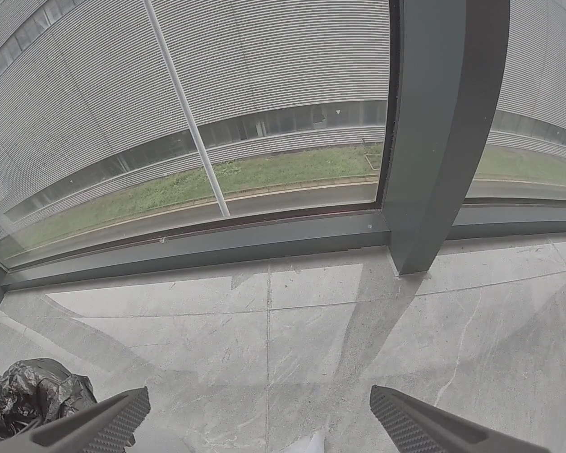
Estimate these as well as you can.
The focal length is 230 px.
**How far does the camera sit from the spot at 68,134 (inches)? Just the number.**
13.6

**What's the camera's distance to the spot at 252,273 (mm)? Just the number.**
482

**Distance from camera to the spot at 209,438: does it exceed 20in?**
No.

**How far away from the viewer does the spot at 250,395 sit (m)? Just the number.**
0.302

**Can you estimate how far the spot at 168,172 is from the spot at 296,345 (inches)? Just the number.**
16.0

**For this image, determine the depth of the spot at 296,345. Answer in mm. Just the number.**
359

